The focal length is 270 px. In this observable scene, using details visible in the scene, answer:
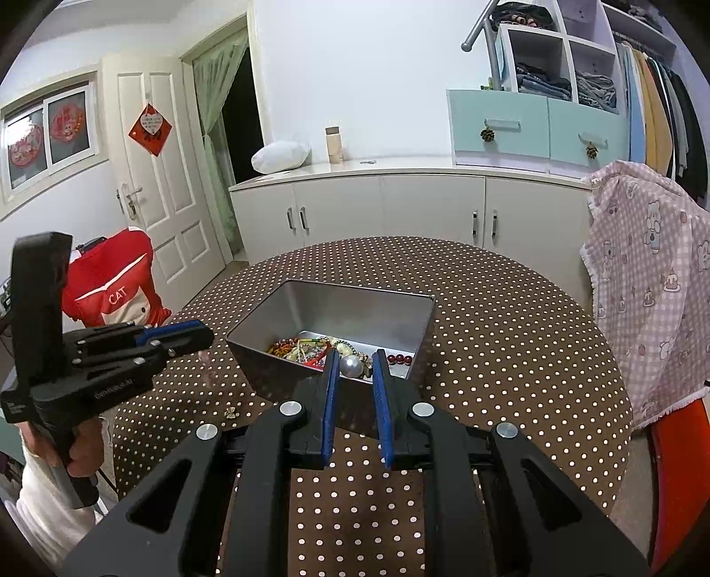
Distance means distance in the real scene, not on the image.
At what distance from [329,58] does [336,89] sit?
202 millimetres

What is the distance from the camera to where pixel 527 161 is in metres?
0.76

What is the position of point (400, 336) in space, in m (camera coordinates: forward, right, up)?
(0.240, 0.042, -0.042)

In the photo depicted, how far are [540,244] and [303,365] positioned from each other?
96.4cm

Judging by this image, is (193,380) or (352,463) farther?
(193,380)

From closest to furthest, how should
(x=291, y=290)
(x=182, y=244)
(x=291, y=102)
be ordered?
(x=291, y=290), (x=291, y=102), (x=182, y=244)

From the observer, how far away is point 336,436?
185mm

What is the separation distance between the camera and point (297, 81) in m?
1.22

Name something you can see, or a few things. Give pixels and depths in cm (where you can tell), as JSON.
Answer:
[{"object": "metal box", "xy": [284, 306], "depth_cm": 26.3}, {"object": "pink checked cloth", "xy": [648, 275]}, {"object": "pearl bead", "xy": [352, 366], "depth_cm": 22.4}, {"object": "small gold earring", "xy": [231, 413], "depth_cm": 20.7}]

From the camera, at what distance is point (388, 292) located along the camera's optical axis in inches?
8.68

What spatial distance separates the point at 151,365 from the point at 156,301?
0.98 m

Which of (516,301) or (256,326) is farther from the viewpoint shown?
(516,301)

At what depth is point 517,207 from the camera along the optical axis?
779 millimetres

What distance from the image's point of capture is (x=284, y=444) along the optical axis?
6.2 cm

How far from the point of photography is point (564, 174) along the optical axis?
71.5 cm

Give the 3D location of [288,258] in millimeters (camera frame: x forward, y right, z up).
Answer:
(474, -116, 55)

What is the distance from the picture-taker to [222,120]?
1.96m

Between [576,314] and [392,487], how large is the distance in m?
0.28
